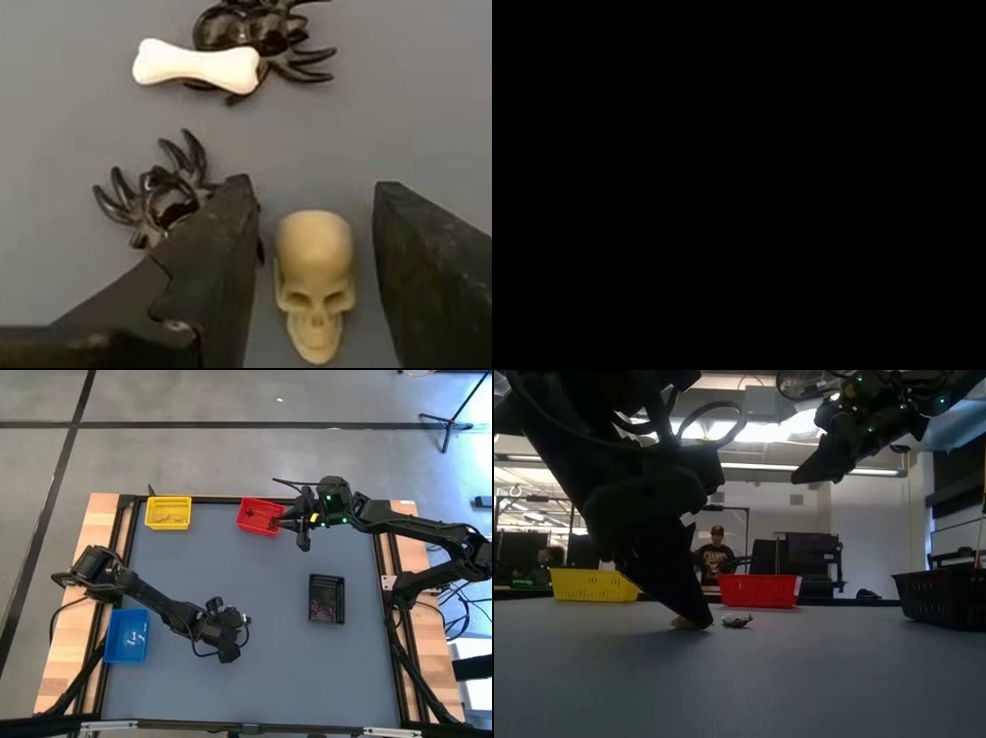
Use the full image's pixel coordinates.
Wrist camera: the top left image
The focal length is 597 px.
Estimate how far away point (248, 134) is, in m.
0.12
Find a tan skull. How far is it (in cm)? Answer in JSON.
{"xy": [314, 282], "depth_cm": 10.1}
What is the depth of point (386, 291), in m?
0.10
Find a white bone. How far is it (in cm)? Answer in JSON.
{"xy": [197, 68], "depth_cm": 11.7}
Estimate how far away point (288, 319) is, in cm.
10.5
